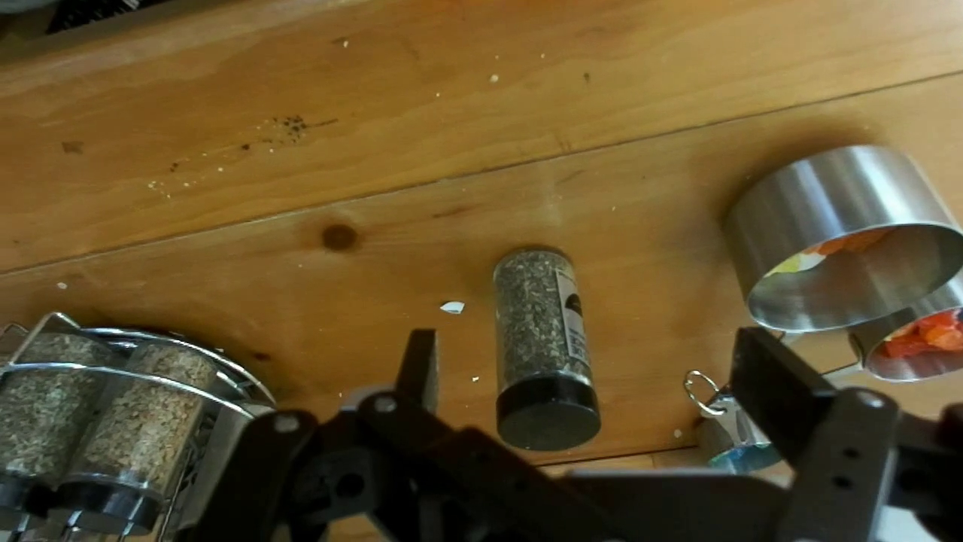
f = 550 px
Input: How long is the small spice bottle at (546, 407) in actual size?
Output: 9.7 cm
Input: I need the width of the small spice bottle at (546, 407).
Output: 4.0 cm
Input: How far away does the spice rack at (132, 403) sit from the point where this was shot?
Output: 27.3 cm
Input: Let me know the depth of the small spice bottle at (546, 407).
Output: 22.3 cm
